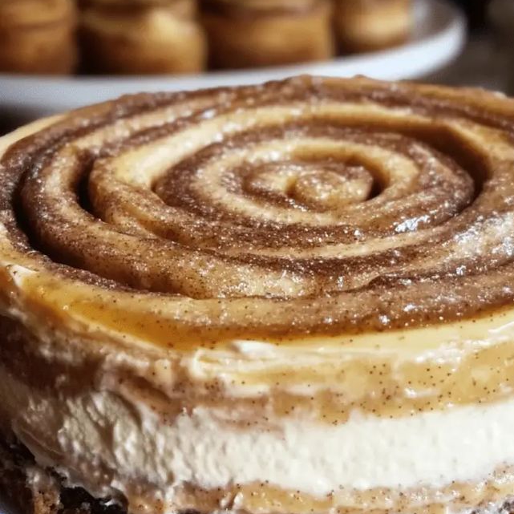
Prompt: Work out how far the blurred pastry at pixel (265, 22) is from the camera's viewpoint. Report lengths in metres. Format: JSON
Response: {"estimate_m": 0.85}

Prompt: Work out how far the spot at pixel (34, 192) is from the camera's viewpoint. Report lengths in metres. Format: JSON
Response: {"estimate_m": 0.55}

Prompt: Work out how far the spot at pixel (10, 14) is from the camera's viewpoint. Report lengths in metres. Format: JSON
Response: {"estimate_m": 0.84}

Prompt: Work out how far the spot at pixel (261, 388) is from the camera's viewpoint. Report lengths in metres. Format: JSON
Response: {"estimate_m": 0.49}

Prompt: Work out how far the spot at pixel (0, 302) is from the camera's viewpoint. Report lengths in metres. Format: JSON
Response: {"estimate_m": 0.51}

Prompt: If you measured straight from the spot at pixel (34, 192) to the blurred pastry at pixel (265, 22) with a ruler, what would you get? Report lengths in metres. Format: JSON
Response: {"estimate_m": 0.33}

